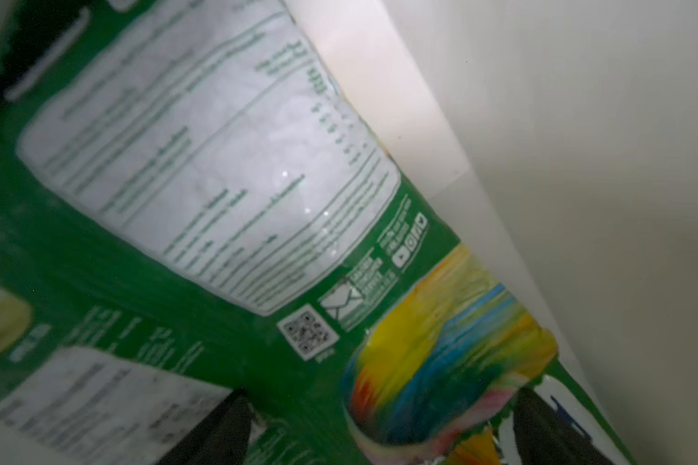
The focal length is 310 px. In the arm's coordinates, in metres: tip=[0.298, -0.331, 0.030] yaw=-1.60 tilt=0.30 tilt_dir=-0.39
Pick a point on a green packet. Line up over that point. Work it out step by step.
Green packet: pixel (199, 243)
Going straight down, the gripper lands at: (378, 404)
Gap right in the picture ≈ -0.042 m
Gap up in the picture ≈ 0.051 m
Picture right, in the arm's axes = (cos(yaw), sin(yaw)) = (cos(-1.60), sin(-1.60)) = (-0.029, -1.000)
Picture up, in the arm's axes = (-sin(yaw), cos(yaw)) = (1.000, -0.029)
Move = gap right * picture right + gap up * picture up = -0.042 * (-0.029, -1.000) + 0.051 * (1.000, -0.029) = (0.052, 0.041) m
Goal = tip + move = (0.298, -0.331) + (0.052, 0.041) = (0.350, -0.290) m
Distance to move = sqrt(0.052^2 + 0.041^2) = 0.066 m
Lined up before the move (within 0.02 m)? 0.066 >= 0.02, so no
